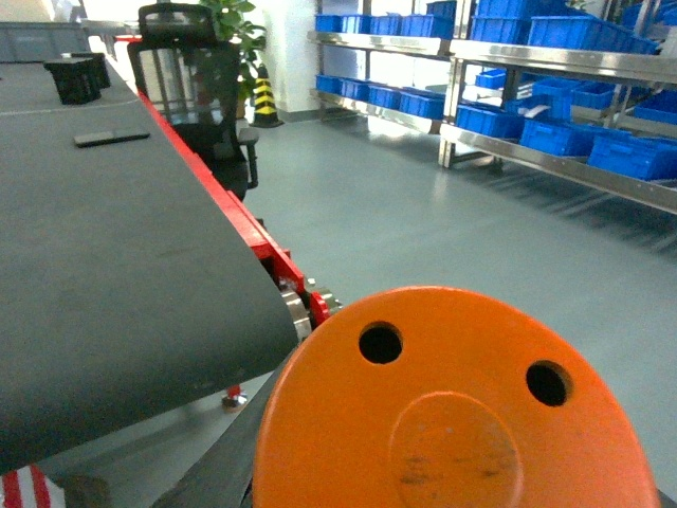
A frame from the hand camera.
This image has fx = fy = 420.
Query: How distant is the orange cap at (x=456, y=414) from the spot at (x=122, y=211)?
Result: 0.742 m
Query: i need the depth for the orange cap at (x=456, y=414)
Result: 0.070 m
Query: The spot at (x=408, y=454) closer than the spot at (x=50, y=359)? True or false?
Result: true
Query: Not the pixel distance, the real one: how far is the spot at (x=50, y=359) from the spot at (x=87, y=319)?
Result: 0.060 m
